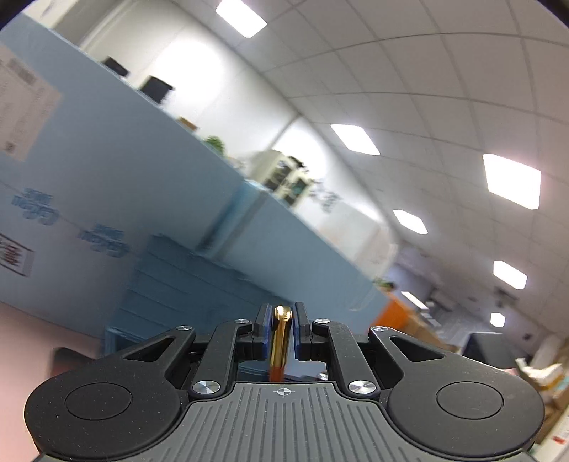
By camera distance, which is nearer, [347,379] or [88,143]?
[347,379]

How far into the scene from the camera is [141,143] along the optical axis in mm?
205

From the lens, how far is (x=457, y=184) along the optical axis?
8.577ft

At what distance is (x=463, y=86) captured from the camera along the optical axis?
138.1 cm

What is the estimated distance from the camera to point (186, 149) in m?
0.234

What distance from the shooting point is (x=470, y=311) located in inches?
207.76

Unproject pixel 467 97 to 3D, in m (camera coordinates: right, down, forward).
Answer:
(1.394, -1.135, 1.446)

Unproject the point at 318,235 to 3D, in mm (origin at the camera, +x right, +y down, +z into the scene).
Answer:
(44, -13, 357)

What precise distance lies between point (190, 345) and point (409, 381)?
73mm

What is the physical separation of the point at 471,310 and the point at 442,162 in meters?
4.671

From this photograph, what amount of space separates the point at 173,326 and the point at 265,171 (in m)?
3.777

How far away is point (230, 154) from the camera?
3720 millimetres

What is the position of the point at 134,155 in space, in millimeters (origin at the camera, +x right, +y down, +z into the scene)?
(-140, -83, 207)

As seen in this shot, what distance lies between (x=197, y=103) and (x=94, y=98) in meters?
3.742

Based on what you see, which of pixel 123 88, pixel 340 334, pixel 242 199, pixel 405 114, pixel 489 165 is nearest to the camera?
pixel 340 334

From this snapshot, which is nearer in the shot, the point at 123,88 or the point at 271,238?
the point at 123,88

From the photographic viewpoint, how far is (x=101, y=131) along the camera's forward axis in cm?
17.7

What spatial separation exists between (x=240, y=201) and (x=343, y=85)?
115.36 inches

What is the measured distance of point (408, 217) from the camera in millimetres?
4800

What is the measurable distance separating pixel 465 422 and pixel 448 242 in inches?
202.81

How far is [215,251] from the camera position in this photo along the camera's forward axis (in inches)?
11.30

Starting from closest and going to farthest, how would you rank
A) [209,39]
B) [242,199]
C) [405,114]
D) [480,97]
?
[242,199], [480,97], [405,114], [209,39]

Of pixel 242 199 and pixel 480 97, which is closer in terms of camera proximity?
pixel 242 199
